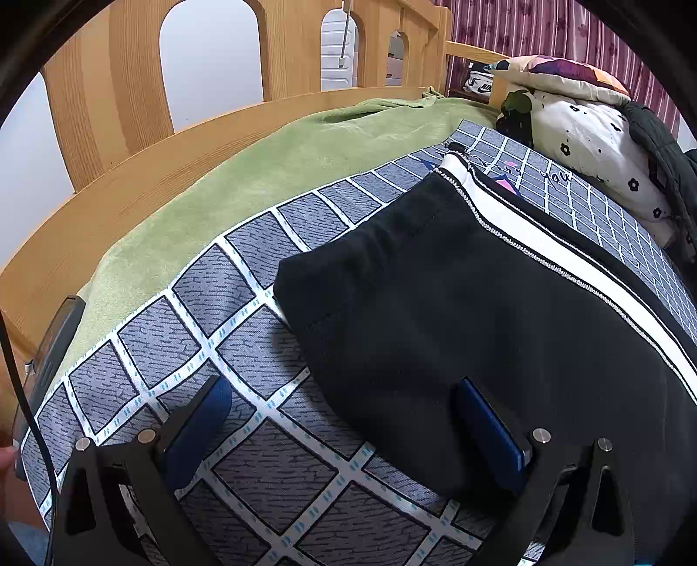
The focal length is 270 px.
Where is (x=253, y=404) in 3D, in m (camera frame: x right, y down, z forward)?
(-0.035, 0.039, 0.094)

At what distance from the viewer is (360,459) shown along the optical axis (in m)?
0.09

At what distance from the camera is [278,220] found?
157 millimetres

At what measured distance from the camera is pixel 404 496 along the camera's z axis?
0.08 m

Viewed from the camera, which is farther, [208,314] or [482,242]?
[482,242]

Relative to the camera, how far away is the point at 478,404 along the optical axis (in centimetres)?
8.2

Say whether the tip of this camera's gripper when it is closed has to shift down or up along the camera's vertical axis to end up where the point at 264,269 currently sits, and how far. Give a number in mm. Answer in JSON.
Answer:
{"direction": "up", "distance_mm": 52}

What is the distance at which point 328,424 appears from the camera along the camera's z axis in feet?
0.30

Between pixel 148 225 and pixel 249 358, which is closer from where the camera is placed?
pixel 249 358

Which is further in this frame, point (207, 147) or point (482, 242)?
point (207, 147)

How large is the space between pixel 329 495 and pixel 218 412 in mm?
50

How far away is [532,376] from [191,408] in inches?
5.51

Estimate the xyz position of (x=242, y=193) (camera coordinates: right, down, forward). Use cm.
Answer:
(-8.2, -8.8, 19.3)

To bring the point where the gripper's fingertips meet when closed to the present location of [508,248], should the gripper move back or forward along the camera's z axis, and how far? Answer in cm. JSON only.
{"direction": "forward", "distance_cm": 2.0}

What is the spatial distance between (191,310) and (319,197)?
0.12 metres

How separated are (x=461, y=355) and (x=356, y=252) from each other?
0.07 meters

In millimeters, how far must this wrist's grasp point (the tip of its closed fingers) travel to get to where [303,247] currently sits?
73

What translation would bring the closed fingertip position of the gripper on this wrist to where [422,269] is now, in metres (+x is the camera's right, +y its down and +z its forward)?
(0.040, -0.052, 0.001)

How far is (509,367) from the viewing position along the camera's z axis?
102 millimetres

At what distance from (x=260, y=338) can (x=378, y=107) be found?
19.53 inches

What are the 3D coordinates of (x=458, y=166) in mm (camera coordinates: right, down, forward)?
(87, -104, 173)

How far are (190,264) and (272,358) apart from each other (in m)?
0.07

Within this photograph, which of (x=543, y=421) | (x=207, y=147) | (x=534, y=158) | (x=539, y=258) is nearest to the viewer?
(x=543, y=421)

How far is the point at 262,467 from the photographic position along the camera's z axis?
0.08 m

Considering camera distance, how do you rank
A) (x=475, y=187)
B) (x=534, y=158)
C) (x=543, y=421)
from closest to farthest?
(x=543, y=421)
(x=475, y=187)
(x=534, y=158)

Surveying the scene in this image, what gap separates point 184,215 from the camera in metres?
0.16

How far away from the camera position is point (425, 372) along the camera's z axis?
9.9 cm
